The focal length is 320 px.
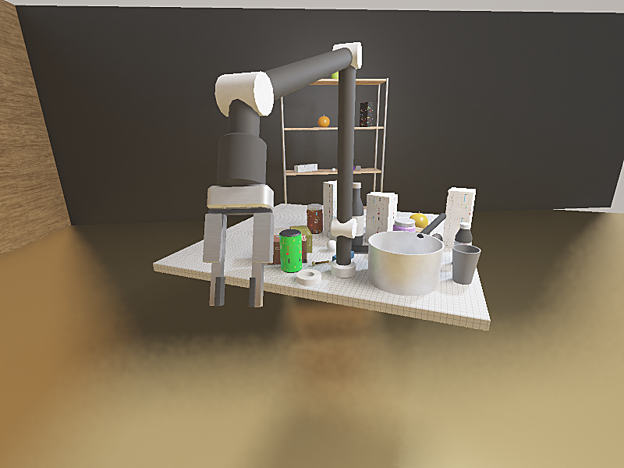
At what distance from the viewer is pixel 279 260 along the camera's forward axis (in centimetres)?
102.7

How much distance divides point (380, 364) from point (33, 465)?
145.4 cm

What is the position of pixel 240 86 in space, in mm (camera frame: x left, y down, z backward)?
(95, -195, -422)

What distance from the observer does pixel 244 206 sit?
41.2cm

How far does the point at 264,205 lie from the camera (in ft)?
1.34

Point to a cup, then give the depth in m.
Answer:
(464, 263), 0.854 m

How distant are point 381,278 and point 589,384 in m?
1.41

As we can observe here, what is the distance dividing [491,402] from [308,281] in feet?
3.70

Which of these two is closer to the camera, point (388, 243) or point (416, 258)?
point (416, 258)

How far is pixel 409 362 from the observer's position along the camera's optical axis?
64.86 inches

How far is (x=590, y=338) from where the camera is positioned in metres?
1.81

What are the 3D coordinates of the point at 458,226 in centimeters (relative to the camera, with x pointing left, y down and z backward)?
(-51.3, -2.6, -111.7)

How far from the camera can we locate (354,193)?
113.7 centimetres

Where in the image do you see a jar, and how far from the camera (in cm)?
(314,218), 130.3 cm

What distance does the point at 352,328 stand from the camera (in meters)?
1.93

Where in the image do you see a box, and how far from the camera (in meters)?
(380, 213), 1.145 meters

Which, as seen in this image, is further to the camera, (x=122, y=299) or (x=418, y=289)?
(x=122, y=299)

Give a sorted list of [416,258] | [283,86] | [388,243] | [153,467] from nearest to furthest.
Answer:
[283,86] → [416,258] → [388,243] → [153,467]

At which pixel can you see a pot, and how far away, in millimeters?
[405, 267], 799 millimeters

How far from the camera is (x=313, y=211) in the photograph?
1.29 metres

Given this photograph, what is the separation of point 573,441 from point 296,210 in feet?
4.98
